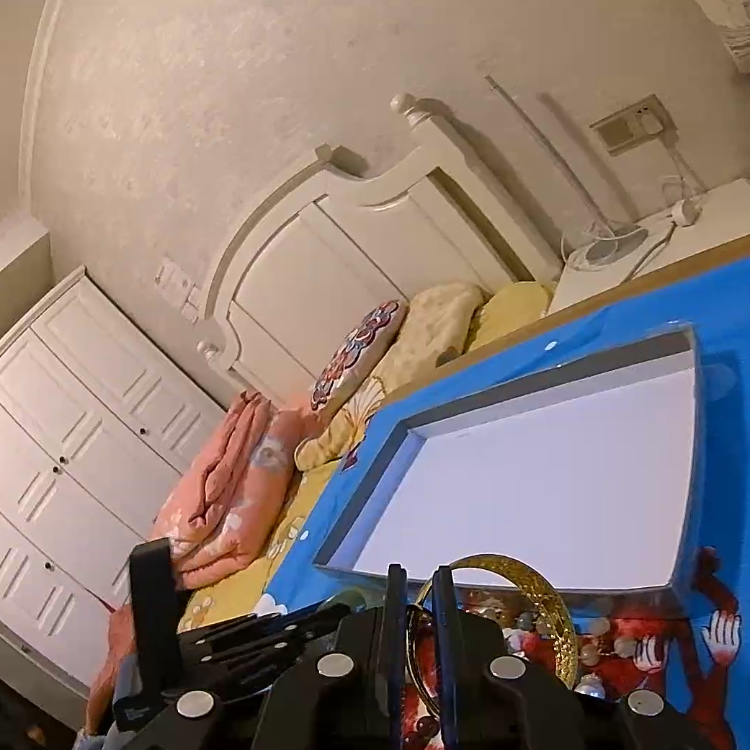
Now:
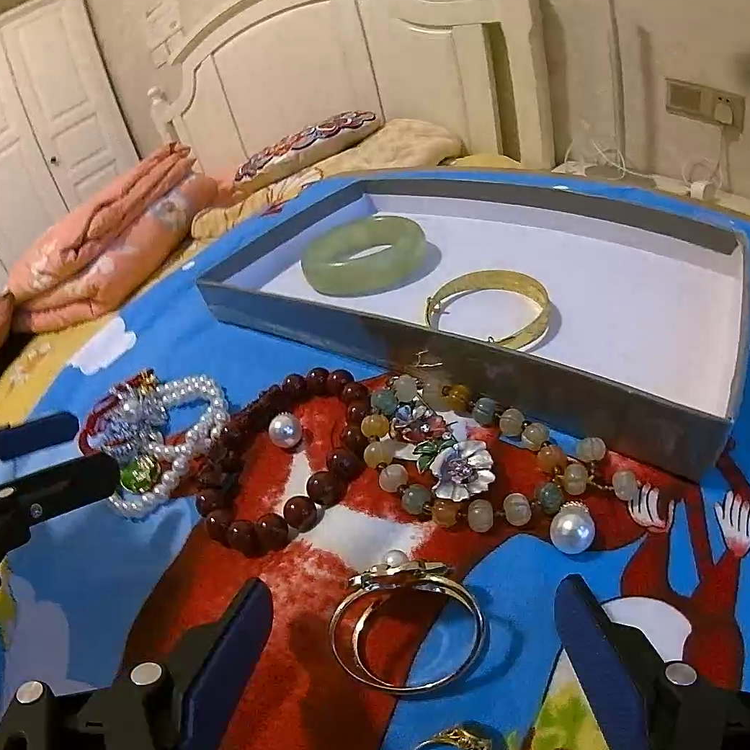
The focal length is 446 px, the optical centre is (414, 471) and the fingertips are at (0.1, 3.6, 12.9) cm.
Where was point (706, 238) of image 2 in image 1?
[663, 347]
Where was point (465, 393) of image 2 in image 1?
[509, 615]
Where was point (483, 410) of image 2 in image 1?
[524, 623]
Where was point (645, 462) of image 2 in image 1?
[642, 618]
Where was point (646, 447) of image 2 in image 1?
[641, 607]
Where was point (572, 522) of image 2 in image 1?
[585, 690]
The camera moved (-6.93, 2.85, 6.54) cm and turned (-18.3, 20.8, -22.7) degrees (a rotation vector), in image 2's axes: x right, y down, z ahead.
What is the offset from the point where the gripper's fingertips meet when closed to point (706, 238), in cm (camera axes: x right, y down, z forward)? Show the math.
Match in image 1: (663, 347)
Lens distortion: too large to triangulate
Depth by eye ≈ 19.2 cm
Right of the camera ≈ 17.1 cm
Down from the camera ≈ -13.6 cm
Offset = (right, down, depth) − fingertips = (17.1, -13.6, 19.2) − (0.1, 3.6, 12.9) = (17.0, -17.2, 6.3) cm
Would the fingertips close on that exact spot? no
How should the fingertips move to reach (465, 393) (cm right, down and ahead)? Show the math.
Match in image 1: (509, 615)
Lens distortion: small
Corrected for the turn = (509, 615) rotated by (18.3, -20.8, 22.7) degrees = (315, 463)
Disparity in x = 315 − 465 = -150 px
Pixels from centre = 315 − 414 = -99 px
Depth = (focal length × move right − pixels from centre × move ahead) / disparity = (446 × (-6.93) − (-99) × 6.54) / (-150) = (-3090.78 − (-647.46)) / (-150) = -2443.32 / (-150) = 16.3 cm
Right of the camera = (x − centre x) × depth / focal length = (465 − 414) × 16.3 / 446 = 1.9 cm
Down from the camera = (y − centre y) × depth / focal length = (393 − 471) × 16.3 / 446 = -2.9 cm
Offset = (right, down, depth) − fingertips = (1.9, -2.9, 16.3) − (0.1, 3.6, 12.9) = (1.8, -6.5, 3.4) cm
Would the fingertips close on that exact spot? no
